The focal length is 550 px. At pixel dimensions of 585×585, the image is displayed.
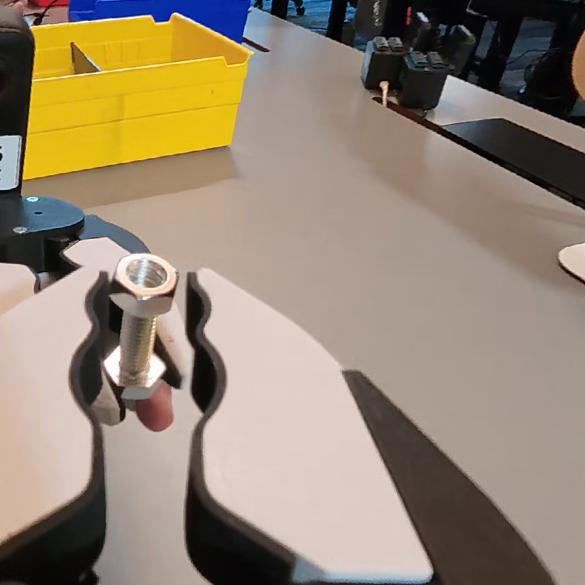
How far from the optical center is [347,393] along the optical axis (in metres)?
0.096

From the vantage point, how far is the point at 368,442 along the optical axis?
87 millimetres

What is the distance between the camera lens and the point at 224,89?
0.582 m

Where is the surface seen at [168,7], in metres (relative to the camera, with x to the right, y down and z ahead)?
(-0.212, -0.472, 0.897)

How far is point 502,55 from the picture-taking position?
2600 millimetres

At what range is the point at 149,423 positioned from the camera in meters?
0.194

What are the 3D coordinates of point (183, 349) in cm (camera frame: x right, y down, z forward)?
(-3.5, 1.8, 16.9)

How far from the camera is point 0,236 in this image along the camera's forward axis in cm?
19.9

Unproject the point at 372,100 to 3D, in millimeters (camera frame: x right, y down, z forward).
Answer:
(95, -262, 813)

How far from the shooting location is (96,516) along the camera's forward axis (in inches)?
2.74

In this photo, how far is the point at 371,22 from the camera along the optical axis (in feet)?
10.518

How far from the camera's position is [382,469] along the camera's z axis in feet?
0.271
